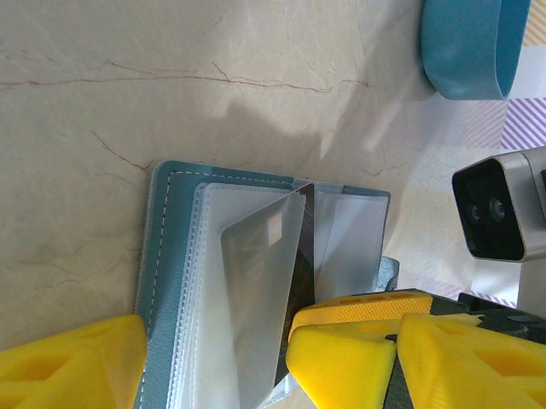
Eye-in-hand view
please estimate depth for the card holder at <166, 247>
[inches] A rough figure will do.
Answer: 4 inches, roughly.
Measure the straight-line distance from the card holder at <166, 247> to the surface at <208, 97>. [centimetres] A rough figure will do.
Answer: Close to 5 centimetres.
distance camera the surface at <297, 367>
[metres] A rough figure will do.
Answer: Approximately 0.12 metres.
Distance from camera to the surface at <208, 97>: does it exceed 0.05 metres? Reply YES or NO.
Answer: YES.
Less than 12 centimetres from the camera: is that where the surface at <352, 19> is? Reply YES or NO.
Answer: NO.
